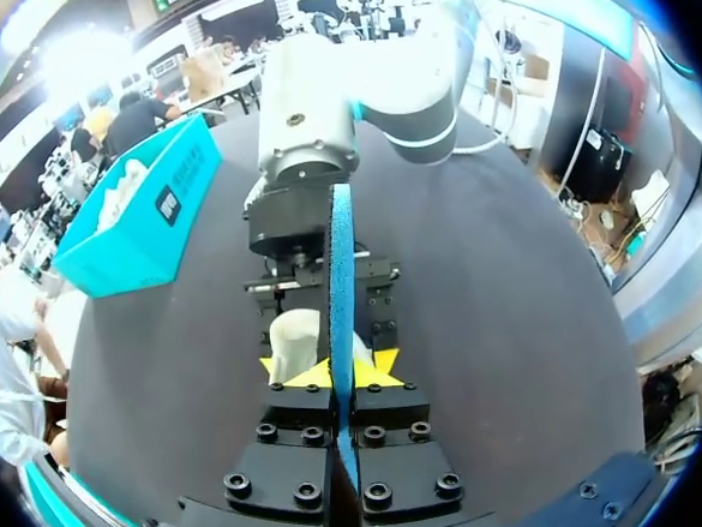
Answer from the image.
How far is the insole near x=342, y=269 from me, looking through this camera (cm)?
8.8 centimeters.
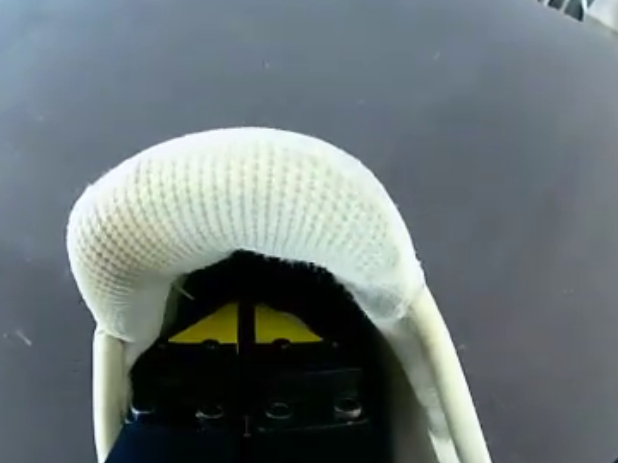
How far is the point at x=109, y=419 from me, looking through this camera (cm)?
7.1 centimeters.
